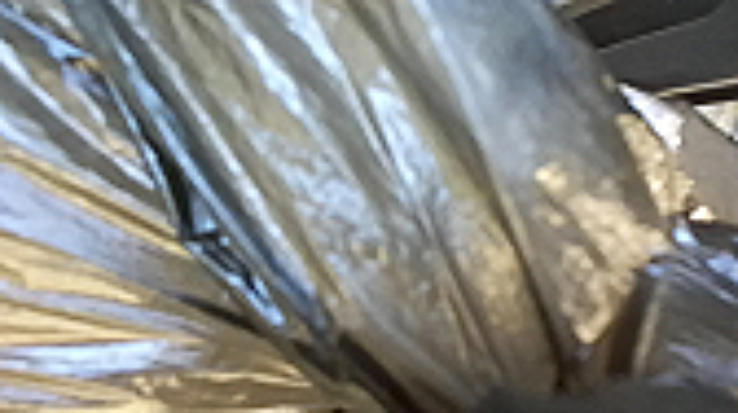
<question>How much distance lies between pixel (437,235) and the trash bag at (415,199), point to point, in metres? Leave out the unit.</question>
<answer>0.013</answer>
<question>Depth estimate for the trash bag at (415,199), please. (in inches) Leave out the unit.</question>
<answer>5.1</answer>
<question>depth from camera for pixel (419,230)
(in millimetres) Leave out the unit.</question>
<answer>128</answer>
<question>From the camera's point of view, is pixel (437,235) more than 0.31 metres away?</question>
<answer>no</answer>
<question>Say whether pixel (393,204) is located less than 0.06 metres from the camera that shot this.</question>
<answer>no</answer>
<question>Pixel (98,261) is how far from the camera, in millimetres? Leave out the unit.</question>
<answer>149</answer>
